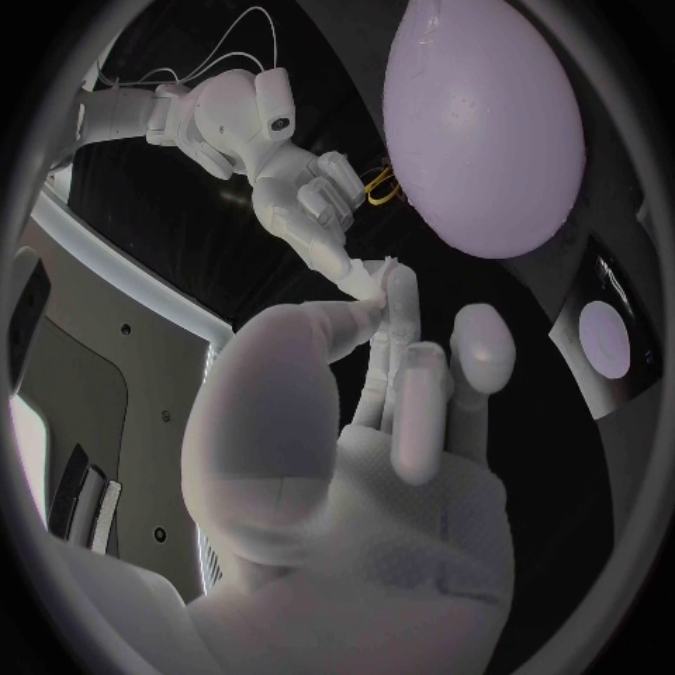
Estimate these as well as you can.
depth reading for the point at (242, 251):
1.018 m
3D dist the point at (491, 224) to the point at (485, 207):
0.012 m
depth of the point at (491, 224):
0.090 m
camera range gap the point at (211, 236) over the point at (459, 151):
0.829 m
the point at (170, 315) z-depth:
1.047 m
